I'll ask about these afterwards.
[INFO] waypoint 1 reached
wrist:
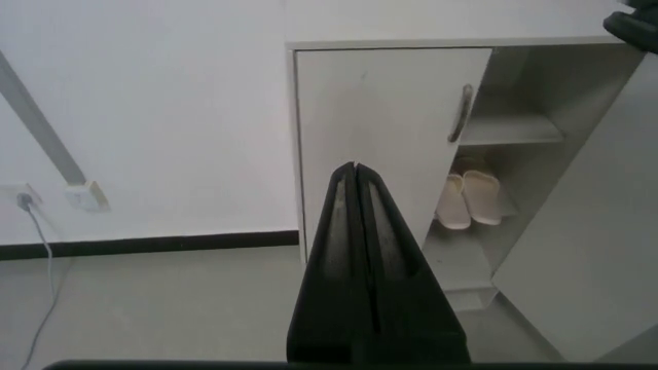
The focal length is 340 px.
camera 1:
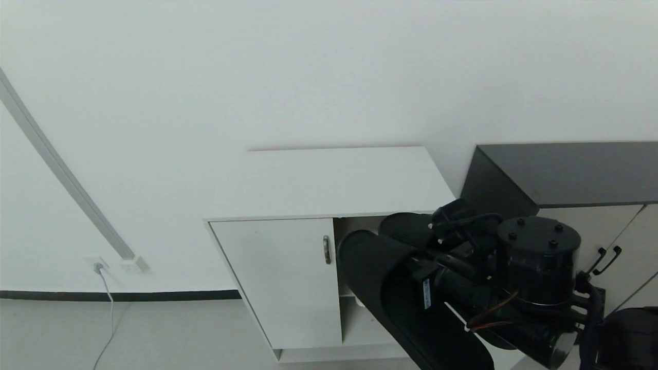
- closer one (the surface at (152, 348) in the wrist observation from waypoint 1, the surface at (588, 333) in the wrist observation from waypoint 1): The surface at (588, 333) in the wrist observation from waypoint 1
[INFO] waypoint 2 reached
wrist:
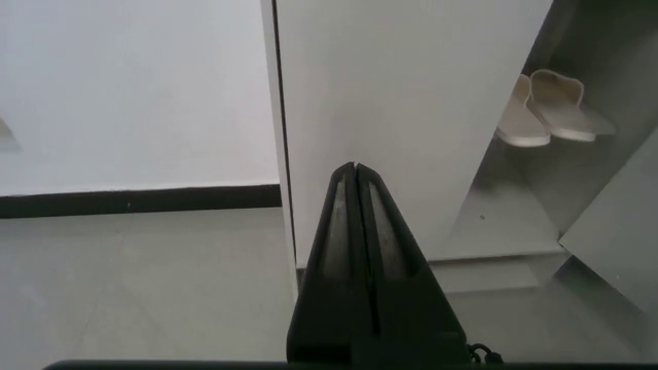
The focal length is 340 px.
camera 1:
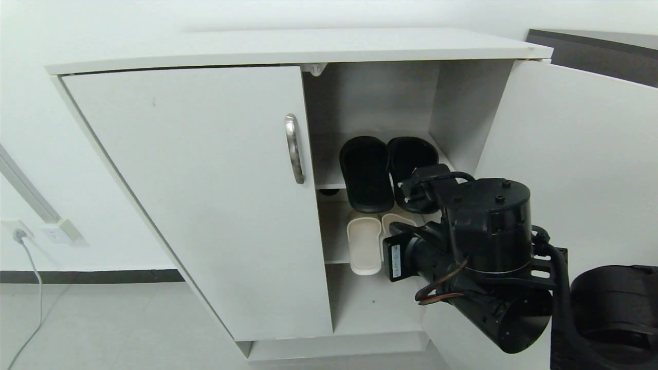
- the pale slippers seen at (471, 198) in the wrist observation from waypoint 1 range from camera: 32.0 in
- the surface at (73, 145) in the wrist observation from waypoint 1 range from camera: 32.3 in
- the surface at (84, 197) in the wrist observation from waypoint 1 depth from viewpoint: 35.6 in
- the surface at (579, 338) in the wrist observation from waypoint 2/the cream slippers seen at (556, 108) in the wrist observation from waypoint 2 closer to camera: The cream slippers seen at (556, 108) in the wrist observation from waypoint 2
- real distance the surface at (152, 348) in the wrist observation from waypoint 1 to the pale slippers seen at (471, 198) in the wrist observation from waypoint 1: 36.8 in
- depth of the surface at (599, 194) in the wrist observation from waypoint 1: 23.3 in
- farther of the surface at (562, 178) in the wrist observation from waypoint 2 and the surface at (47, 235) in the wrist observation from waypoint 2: The surface at (47, 235) in the wrist observation from waypoint 2
